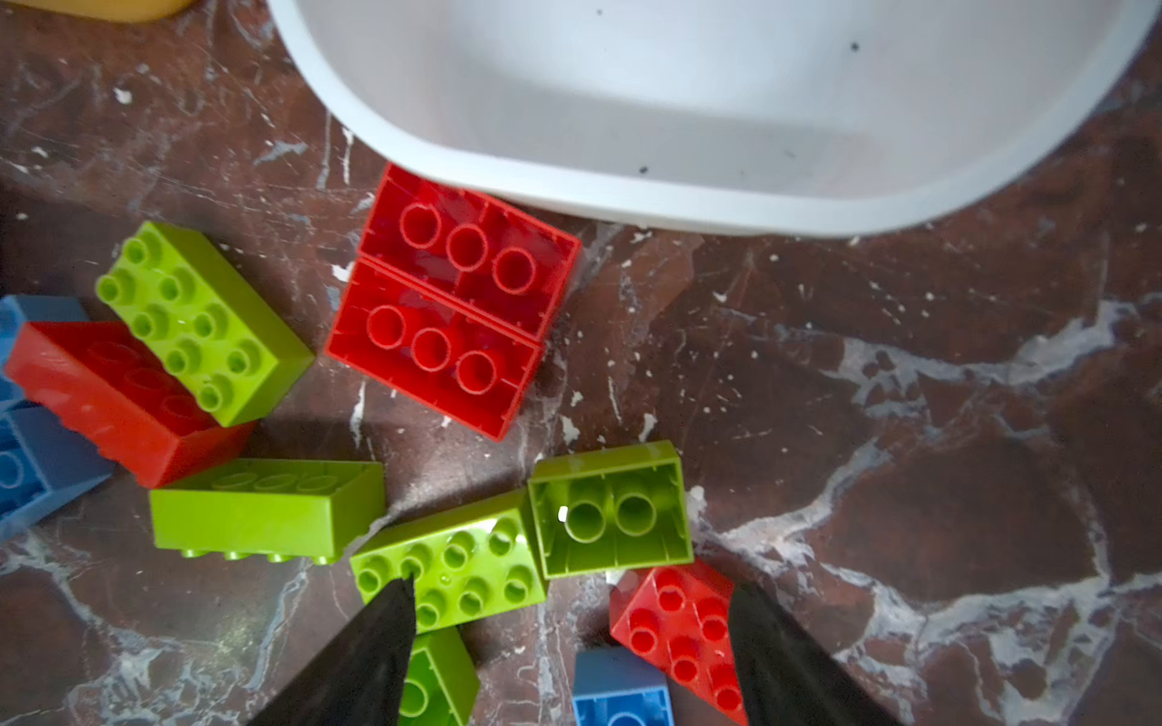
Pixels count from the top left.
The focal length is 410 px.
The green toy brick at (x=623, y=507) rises 23 millimeters from the table.
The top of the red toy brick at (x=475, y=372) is 22 millimeters above the table.
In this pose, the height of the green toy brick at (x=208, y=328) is 23 millimeters.
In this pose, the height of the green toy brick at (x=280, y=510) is 31 millimeters.
